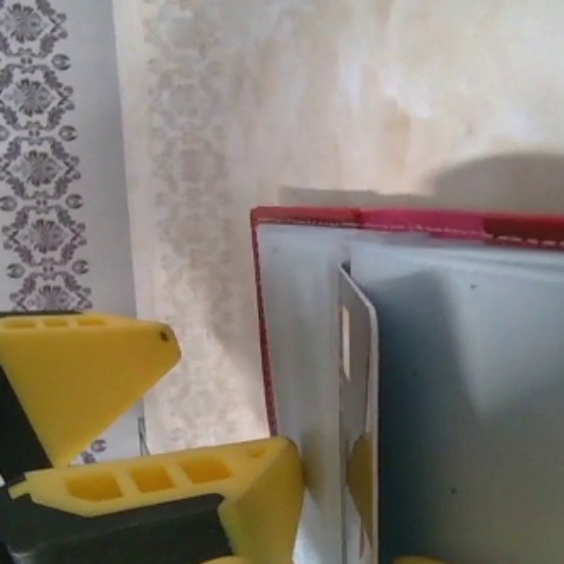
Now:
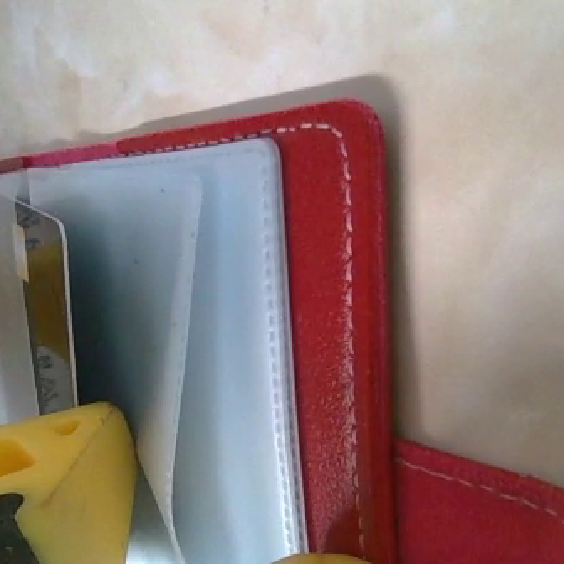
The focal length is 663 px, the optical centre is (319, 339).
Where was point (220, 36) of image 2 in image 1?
out of view
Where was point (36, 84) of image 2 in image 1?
[357, 122]
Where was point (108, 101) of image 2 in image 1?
[444, 146]
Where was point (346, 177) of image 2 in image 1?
out of view
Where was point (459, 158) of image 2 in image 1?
out of view
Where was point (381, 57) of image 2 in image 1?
out of view
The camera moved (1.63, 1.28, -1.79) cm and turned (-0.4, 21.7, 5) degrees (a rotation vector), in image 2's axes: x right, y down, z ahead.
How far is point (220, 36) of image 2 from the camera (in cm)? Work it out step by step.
Match in image 1: out of view, so can't triangulate
Estimated depth: about 9.6 cm
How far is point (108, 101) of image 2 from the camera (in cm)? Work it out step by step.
Match in image 1: (444, 146)
Lens distortion: small
Corrected for the turn = (444, 146) rotated by (0.4, -21.7, -5) degrees = (172, 141)
Disparity in x = 172 - 108 = 64 px
Pixels from centre = 172 - 319 = -147 px
Depth = (focal length * move right - pixels from centre * move ahead) / disparity = (663 * 1.63 - (-147) * (-1.79)) / 64 = (1080.69 - 263.13) / 64 = 817.56 / 64 = 12.8 cm
